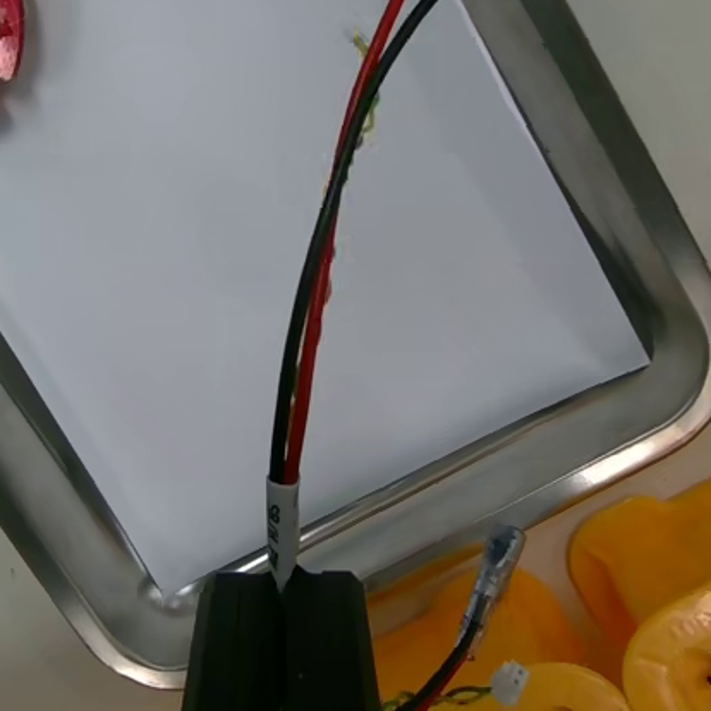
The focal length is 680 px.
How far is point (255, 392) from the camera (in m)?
0.261
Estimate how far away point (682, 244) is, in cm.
21.7
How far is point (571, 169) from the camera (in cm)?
23.6
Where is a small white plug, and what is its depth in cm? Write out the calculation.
Position in the image: (505, 684)
Edges: (498, 701), (518, 662)
Span in pixels = √((518 − 498)² + (701 − 662)²) = 44 px
Actual span ≈ 1.3 cm
Distance from the camera = focal length × actual span ÷ span in pixels = 680 × 1.3 ÷ 44 = 20.1 cm
